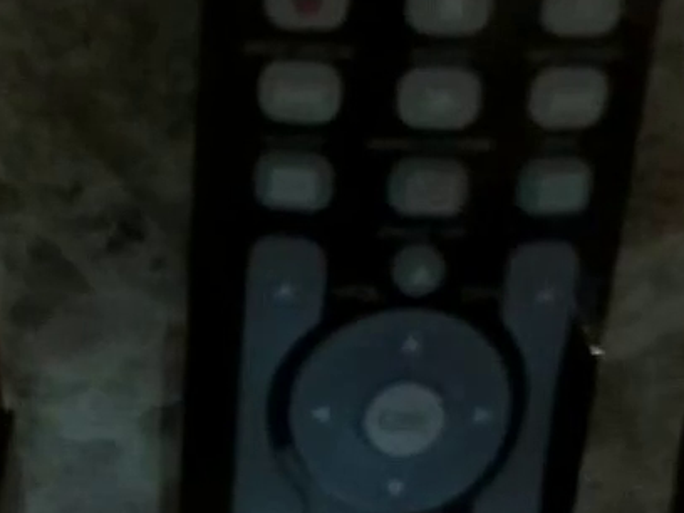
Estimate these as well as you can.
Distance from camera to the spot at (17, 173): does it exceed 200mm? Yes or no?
No
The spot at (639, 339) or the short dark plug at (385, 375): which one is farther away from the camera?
No short dark plug visible
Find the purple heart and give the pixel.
Purple heart not visible
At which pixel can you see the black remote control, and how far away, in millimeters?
(404, 228), 137mm
